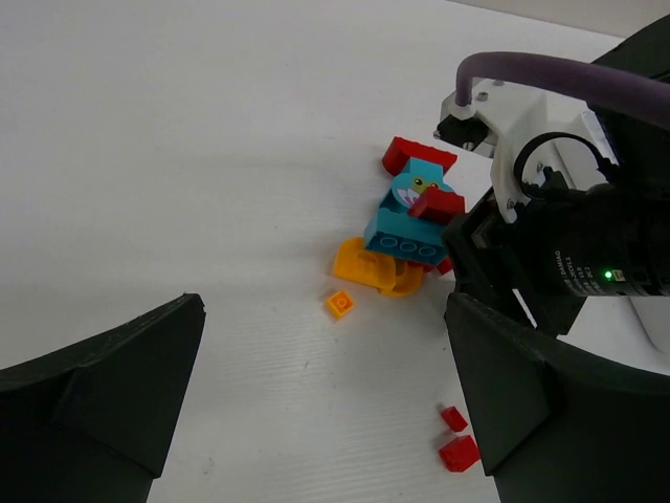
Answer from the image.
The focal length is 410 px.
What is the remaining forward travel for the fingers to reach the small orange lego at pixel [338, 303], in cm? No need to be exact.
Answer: 8 centimetres
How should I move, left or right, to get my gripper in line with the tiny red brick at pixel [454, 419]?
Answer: right
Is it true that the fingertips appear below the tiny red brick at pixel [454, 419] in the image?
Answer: no
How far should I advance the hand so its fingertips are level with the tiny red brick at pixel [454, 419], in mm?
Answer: 11 millimetres
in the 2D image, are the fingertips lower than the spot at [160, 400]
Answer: no
